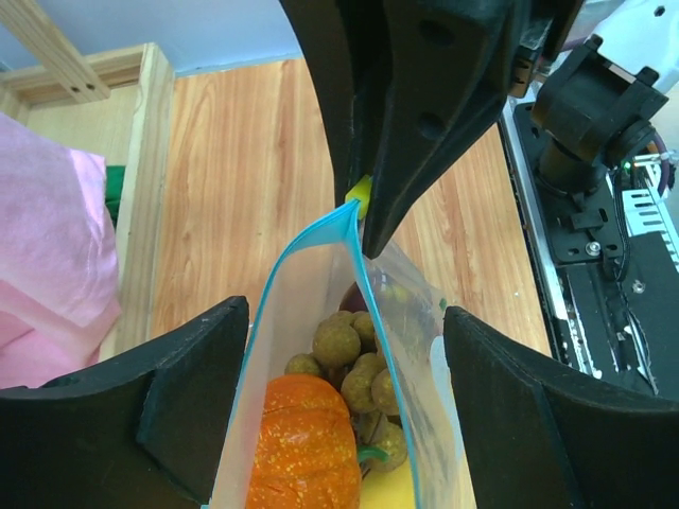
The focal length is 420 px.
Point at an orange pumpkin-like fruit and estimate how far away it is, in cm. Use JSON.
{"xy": [305, 469], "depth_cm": 16.3}
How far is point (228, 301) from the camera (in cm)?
13.5
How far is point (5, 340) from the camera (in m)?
0.418
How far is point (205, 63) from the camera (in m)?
0.648
